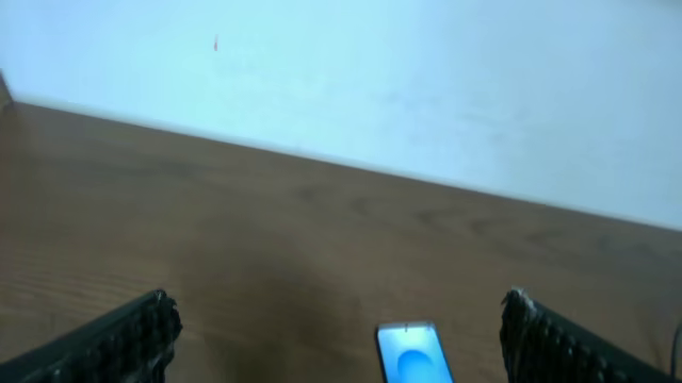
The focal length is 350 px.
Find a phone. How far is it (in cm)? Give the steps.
Position in the image: (408, 344)
Opposite edges: (380, 355), (442, 351)
Apparent span = √((442 - 380)² + (355 - 351)²) = 62 px
Actual span ≈ 7.1 cm
Distance = focal length · actual span / apparent span = 350 · 7.1 / 62 = 40.1 cm
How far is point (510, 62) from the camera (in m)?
0.503
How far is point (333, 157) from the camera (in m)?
0.624
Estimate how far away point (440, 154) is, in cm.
61.0
